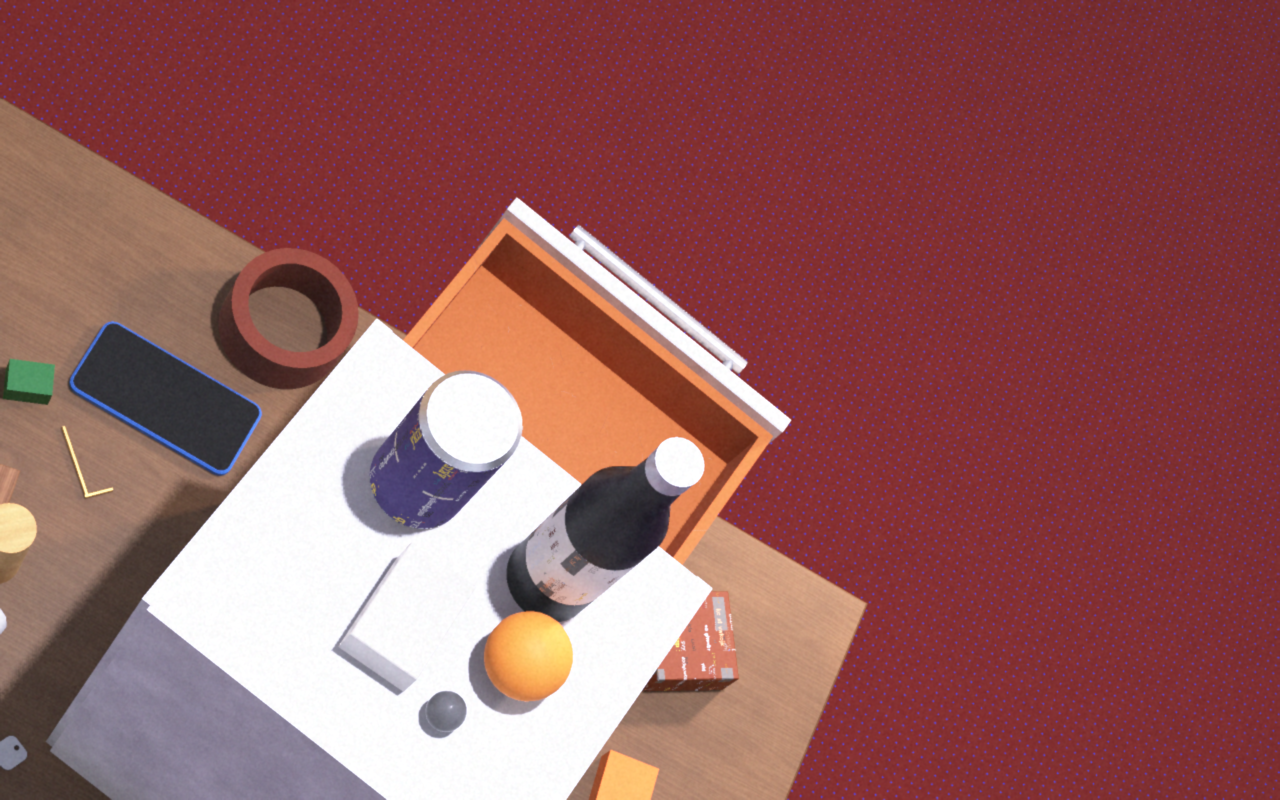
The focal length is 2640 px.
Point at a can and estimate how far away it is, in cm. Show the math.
Position in the image: (445, 449)
Endpoints: (406, 414), (483, 485)
Span in the image = √((483 - 406)² + (485 - 414)²) = 105 px
Real span ≈ 6.4 cm
Distance = focal length × real span / span in the image = 2640 × 6.4 / 105 = 160.9 cm
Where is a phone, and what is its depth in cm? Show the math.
Position in the image: (165, 398)
Endpoints: (86, 352), (244, 444)
Span in the image = √((244 - 86)² + (444 - 352)²) = 183 px
Real span ≈ 14.1 cm
Distance = focal length × real span / span in the image = 2640 × 14.1 / 183 = 203.4 cm
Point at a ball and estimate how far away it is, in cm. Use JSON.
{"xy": [446, 711], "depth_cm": 164.4}
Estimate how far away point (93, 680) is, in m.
1.788
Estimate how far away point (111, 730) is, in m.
1.833
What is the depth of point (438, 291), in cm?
320.7
